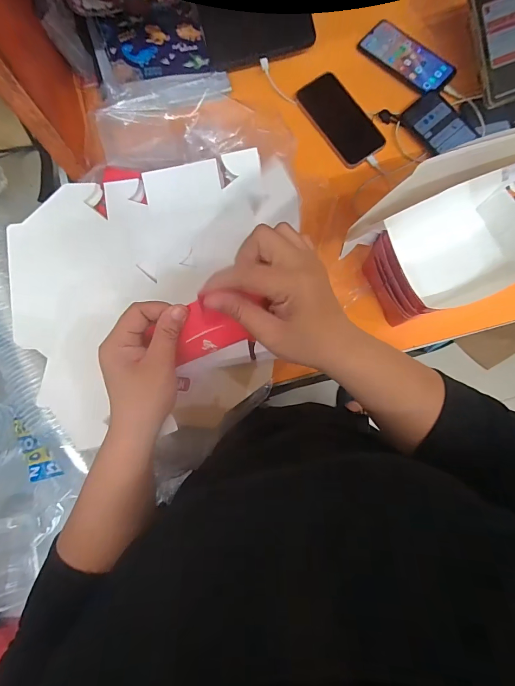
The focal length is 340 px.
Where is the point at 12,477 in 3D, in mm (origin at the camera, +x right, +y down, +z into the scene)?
(-390, 213, 542)

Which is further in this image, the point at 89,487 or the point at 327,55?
the point at 327,55

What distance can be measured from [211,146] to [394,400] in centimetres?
42.6

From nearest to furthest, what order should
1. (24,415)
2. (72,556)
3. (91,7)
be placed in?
1. (72,556)
2. (24,415)
3. (91,7)

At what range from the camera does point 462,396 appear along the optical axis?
316 mm

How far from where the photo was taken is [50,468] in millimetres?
461

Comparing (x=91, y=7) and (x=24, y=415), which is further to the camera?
(x=91, y=7)

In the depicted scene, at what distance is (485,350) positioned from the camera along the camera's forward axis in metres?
0.951

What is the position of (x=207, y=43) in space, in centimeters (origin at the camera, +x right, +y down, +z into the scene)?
(-8.2, -49.4, 56.2)

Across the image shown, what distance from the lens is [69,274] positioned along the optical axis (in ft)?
1.492

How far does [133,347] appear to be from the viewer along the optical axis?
28.0 cm

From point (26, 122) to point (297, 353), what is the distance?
17.47 inches

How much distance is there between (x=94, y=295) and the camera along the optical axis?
0.457 m

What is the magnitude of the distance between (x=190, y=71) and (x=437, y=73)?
416 mm

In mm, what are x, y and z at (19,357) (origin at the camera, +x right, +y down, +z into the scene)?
(-315, 20, 451)

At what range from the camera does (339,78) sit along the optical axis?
1.909ft

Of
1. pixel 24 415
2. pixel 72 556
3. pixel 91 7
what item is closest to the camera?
pixel 72 556

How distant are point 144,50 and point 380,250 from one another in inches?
19.49

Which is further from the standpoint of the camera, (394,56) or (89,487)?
(394,56)

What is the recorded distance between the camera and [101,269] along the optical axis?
1.533ft

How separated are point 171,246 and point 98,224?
105 millimetres

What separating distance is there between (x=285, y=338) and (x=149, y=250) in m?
0.314

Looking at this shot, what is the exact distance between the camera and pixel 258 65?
0.573 m
